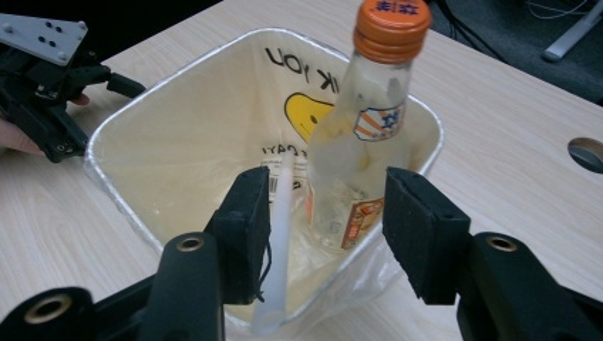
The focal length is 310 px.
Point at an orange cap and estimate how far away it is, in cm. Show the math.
Position in the image: (394, 20)
Opposite edges: (354, 31), (425, 31)
Size in the image = 425 − 354 = 71 px
Physical size ≈ 2.6 cm
Depth = focal length × physical size / size in the image = 310 × 2.6 / 71 = 11.4 cm
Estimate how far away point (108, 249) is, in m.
0.285
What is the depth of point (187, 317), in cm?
4.9
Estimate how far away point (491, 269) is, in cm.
6.0
